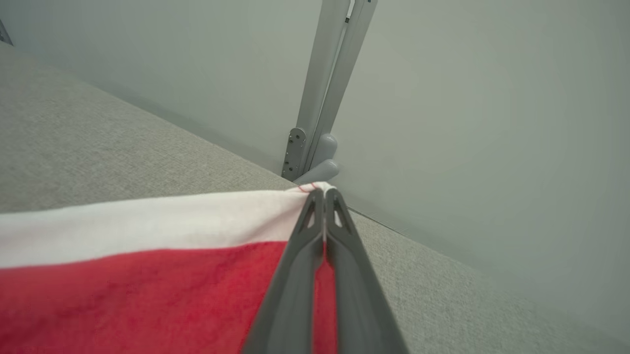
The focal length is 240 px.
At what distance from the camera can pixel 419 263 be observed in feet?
0.64

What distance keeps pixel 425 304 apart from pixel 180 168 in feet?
0.69

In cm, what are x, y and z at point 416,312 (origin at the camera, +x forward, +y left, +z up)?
(16.0, -6.7, -9.1)

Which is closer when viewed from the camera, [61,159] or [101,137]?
[61,159]

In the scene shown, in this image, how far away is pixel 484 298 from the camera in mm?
187

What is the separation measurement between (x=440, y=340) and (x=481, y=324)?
0.04 meters

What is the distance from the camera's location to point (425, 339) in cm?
14.8

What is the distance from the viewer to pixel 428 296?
17.3 cm

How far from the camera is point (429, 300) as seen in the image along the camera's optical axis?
0.561 feet

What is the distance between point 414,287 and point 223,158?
0.19m

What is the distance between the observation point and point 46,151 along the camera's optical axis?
165mm

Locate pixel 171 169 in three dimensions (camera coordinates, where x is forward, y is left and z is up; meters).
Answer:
(0.190, 0.114, 0.006)

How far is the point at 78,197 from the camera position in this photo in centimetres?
14.7

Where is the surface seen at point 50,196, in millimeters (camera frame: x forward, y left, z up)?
(142, 164, -12)

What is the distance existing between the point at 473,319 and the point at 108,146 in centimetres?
30.5

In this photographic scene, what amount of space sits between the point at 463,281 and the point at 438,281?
26 mm

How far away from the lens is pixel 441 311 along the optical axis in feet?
0.55

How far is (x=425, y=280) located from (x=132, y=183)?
0.742 ft

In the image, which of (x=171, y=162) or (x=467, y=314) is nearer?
(x=467, y=314)

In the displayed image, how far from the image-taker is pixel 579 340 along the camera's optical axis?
185mm
